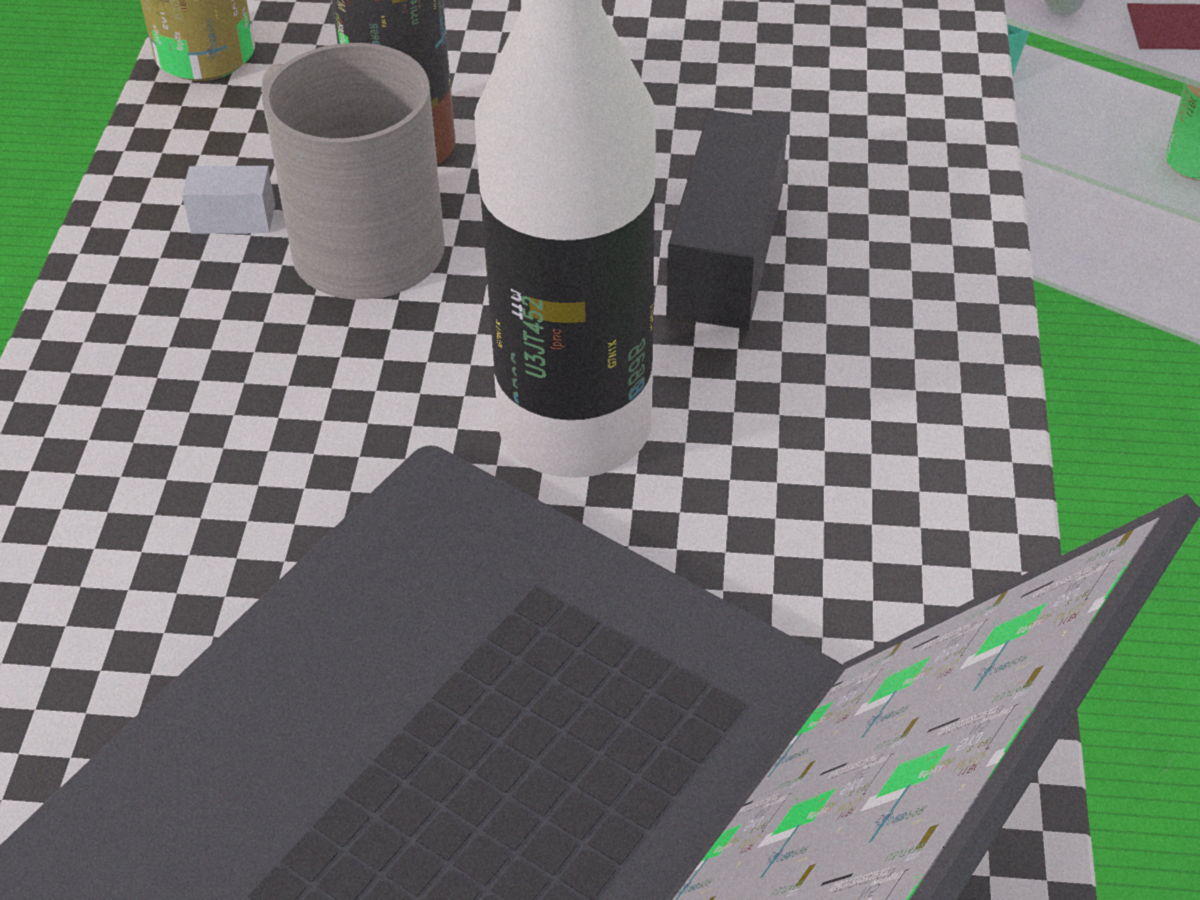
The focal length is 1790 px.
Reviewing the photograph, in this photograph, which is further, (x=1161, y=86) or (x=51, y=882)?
(x=1161, y=86)

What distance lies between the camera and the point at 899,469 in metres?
0.863

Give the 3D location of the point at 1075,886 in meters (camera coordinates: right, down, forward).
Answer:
(0.189, 0.173, 0.711)

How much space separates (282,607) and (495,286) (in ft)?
0.562

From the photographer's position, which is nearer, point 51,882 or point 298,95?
point 51,882

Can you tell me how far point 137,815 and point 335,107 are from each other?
404 mm

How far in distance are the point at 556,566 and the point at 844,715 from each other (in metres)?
0.165

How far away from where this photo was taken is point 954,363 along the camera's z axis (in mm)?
911

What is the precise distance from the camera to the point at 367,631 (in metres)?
0.786

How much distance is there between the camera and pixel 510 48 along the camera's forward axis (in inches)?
28.30

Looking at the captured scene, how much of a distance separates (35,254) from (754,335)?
147.2cm

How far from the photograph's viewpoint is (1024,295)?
3.101 ft

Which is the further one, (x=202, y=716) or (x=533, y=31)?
(x=202, y=716)

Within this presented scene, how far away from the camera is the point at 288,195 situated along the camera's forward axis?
0.917 m

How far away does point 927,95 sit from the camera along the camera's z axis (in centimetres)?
106.4

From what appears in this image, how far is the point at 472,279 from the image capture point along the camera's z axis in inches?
37.75

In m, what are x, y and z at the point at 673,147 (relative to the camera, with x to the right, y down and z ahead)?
(0.042, -0.175, 1.034)

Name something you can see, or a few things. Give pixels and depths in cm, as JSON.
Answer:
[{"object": "mug", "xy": [361, 184], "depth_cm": 89.3}]
